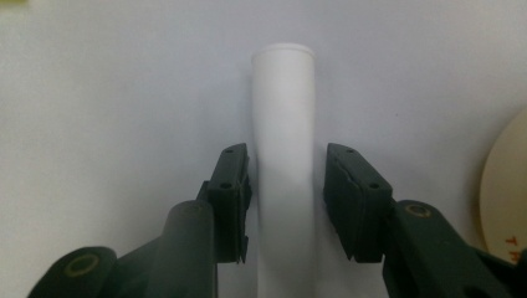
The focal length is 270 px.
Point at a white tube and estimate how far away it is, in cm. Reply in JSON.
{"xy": [282, 62], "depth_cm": 9.5}
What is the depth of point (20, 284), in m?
0.11
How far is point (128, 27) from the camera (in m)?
0.12
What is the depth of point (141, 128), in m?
0.12
